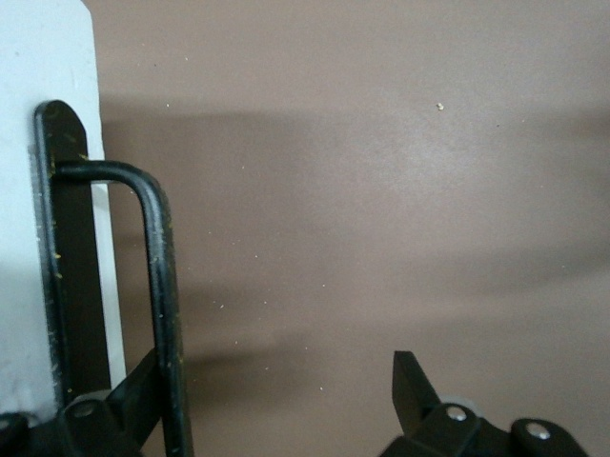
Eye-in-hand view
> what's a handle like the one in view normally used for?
gripping to pull something open or shut
> Distance of pixel (462, 361) relative to the handle at (160, 287)? Give it in centimetres.
25.6 cm.
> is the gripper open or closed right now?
open
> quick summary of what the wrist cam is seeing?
A black bar handle on a white panel at the left, with black gripper fingers along the bottom and a plain brownish surface with small specks behind.
> How far do you reckon pixel (433, 120) is from pixel (422, 20)? Give it in centimetres.
7.8 cm.
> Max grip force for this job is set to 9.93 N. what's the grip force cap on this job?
9.93 N
> i need the depth for pixel (462, 361)
Give it in centimetres.
29.3 cm.
> Along the viewing direction, how far away is the handle at (160, 287)? Give it in centimetres.
12.5 cm.
